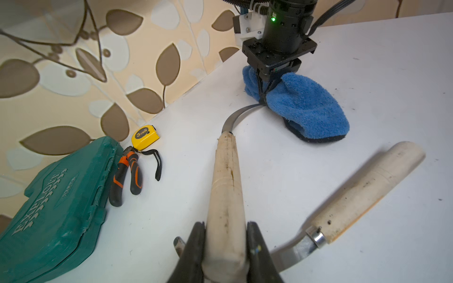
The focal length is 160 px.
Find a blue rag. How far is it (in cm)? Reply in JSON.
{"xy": [310, 111], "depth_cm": 21.8}
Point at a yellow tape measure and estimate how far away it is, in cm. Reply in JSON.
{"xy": [145, 136], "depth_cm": 35.9}
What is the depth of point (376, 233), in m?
0.140
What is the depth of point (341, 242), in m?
0.145
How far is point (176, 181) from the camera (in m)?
0.268
